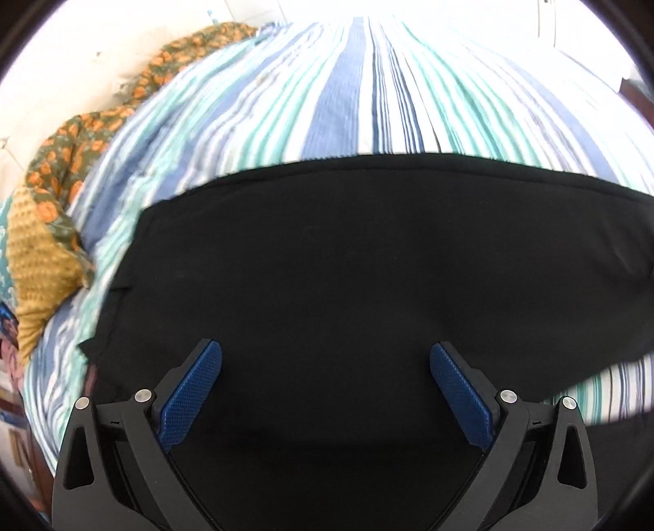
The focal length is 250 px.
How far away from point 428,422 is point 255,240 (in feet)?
0.486

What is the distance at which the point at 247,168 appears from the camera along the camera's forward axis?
21.4 centimetres

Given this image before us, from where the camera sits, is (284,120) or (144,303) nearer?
(144,303)

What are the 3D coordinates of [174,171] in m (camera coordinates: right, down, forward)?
(-0.192, -0.126, 0.265)

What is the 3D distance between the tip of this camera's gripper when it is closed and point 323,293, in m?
0.022

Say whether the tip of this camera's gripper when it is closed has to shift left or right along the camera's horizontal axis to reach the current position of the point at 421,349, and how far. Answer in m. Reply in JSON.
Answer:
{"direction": "right", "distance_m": 0.047}

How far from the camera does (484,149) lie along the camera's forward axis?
0.537 feet

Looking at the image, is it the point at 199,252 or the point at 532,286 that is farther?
the point at 199,252

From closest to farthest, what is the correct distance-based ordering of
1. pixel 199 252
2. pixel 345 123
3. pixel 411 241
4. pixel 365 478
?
pixel 365 478
pixel 411 241
pixel 199 252
pixel 345 123

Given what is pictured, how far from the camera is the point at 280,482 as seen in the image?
0.294 feet

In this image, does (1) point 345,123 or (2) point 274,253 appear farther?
(1) point 345,123

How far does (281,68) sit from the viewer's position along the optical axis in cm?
36.5

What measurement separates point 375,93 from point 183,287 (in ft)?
0.919

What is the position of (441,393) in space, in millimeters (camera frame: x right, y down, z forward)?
(54, 58, 98)

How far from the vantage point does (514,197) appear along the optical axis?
0.134 metres

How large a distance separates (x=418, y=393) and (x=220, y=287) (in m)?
0.127

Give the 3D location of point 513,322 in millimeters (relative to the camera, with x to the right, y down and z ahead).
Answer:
(98, 27, 102)

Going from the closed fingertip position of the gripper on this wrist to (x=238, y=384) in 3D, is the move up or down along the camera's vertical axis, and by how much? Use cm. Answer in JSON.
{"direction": "down", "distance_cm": 2.6}

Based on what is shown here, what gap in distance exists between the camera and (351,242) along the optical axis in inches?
5.75

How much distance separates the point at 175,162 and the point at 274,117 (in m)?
0.149

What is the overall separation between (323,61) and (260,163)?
319mm

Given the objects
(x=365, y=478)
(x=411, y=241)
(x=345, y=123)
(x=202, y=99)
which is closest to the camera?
(x=365, y=478)

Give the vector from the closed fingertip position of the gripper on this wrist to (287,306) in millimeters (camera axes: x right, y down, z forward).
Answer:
(-20, -15, 4)

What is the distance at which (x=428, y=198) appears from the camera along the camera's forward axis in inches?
5.88

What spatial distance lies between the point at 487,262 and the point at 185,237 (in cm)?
21.5

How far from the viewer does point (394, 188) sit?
0.159 metres

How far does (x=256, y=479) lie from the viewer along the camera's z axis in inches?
3.59
